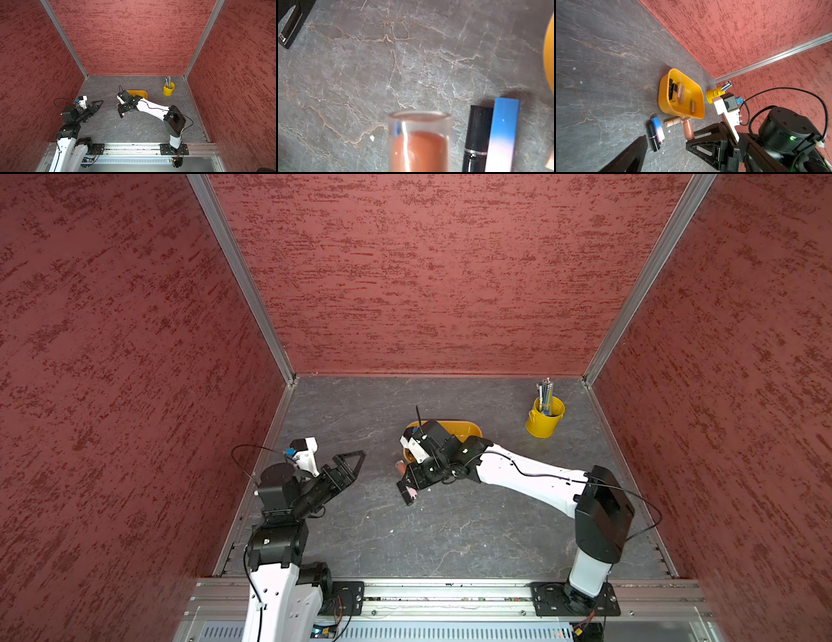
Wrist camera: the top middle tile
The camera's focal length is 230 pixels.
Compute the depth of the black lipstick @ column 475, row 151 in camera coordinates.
7.4in

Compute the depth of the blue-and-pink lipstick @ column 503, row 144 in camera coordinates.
7.0in

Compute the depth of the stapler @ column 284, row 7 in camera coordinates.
12.0in

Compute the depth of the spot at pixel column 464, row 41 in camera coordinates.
8.9in

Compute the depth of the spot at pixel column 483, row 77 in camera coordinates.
8.4in

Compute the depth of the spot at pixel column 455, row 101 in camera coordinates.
8.7in

